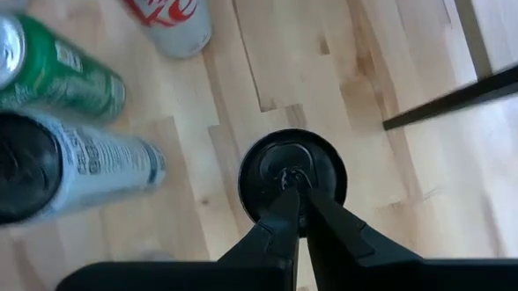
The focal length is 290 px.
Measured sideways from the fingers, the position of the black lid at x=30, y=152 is 12.8 centimetres left.
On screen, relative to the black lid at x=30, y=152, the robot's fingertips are lower.
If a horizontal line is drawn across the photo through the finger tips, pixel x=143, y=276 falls below it.
